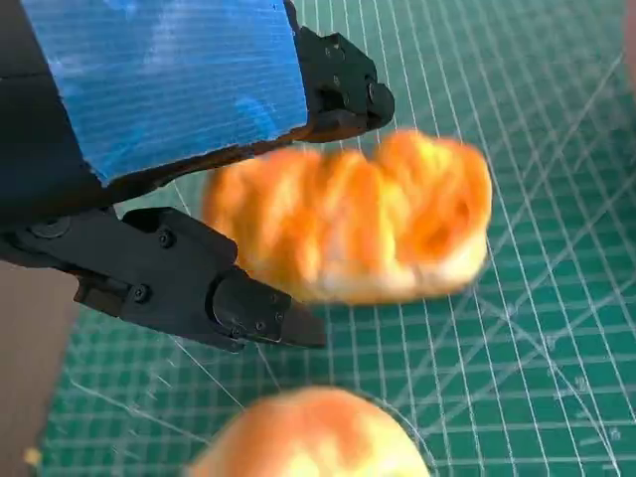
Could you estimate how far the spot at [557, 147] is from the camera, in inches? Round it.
7 inches
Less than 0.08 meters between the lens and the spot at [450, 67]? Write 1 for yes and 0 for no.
0
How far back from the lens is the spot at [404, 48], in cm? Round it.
22 centimeters
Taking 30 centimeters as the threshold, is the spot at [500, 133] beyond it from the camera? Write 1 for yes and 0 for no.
0
